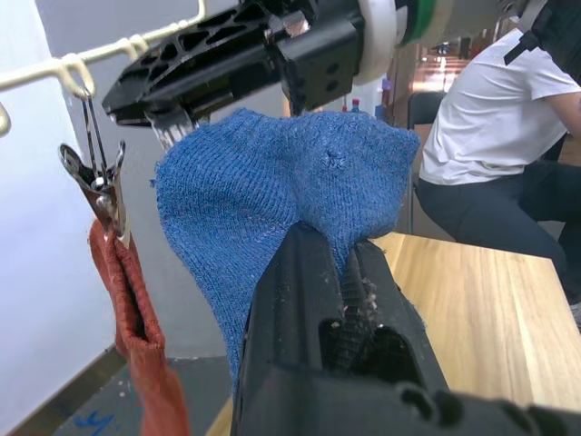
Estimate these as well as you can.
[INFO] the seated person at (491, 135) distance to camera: 0.896 metres.
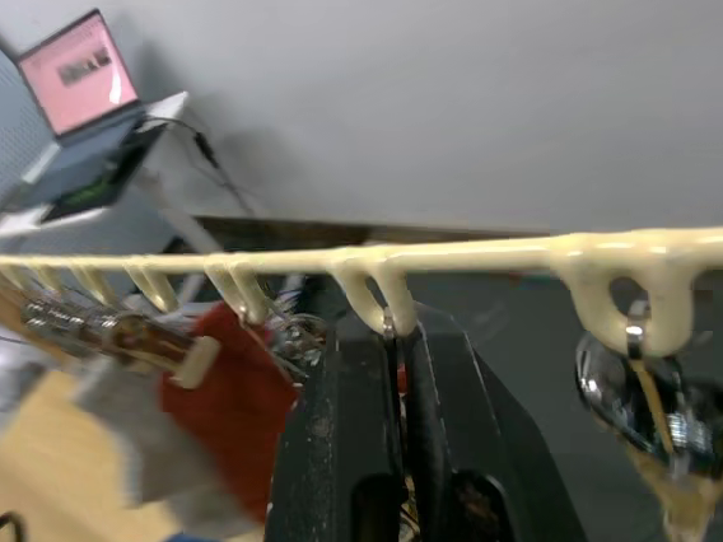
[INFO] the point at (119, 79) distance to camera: 1.063 metres.
